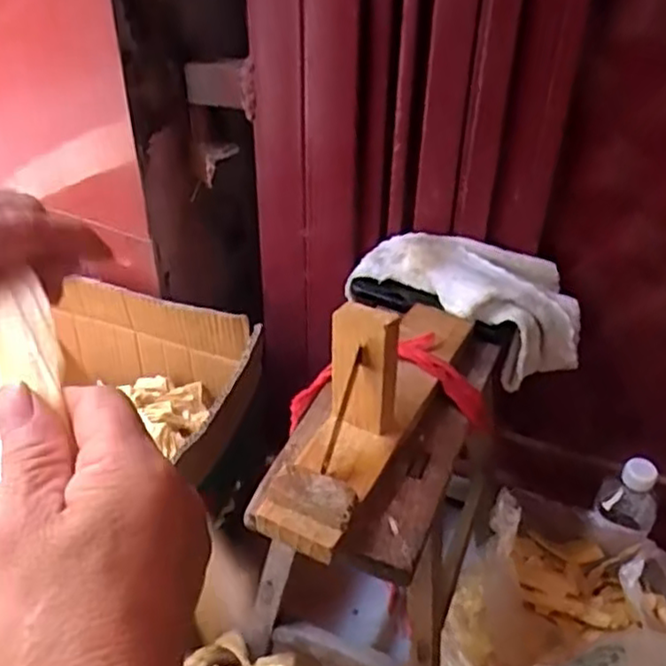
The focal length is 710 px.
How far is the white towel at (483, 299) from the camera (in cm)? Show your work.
Edges: (373, 249), (577, 367)
True size ≈ 23.5 cm
Size in pixels = √((577 - 373)² + (367 - 249)²) = 236 px
Depth = focal length · true size / size in pixels = 710 · 23.5 / 236 = 70.7 cm
